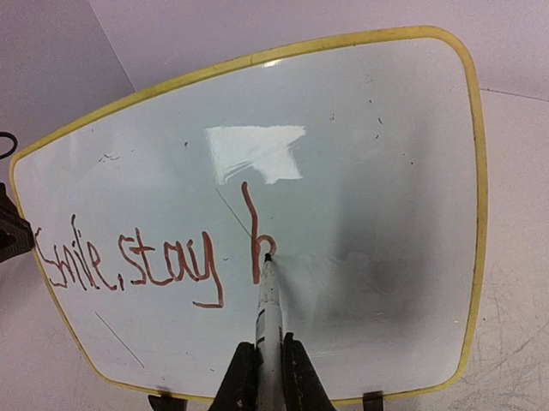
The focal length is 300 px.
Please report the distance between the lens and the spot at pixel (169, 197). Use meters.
Its depth is about 0.143 m.
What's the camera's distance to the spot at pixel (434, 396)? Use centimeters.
Close to 16.6 cm.
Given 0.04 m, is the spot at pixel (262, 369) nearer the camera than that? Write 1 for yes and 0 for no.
0
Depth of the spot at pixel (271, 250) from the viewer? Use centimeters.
14.1 cm.
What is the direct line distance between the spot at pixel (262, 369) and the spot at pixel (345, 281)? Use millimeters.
Estimated: 74 mm.
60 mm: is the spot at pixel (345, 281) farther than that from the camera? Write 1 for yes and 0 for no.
1
